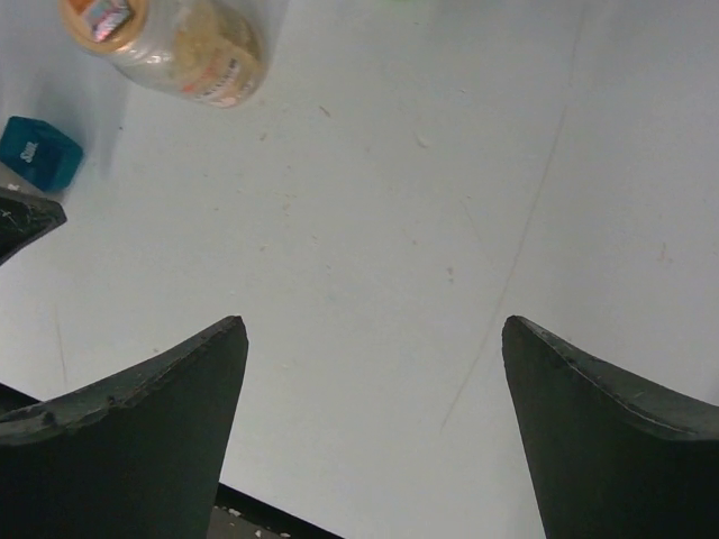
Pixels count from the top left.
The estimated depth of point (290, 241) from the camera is 277 mm.
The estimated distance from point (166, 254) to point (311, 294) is 93 mm.
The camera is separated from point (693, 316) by 238 mm.
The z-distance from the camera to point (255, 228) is 281 mm.
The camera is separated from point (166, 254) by 295 mm.
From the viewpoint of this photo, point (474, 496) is 281 mm away.
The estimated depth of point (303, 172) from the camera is 269 mm.
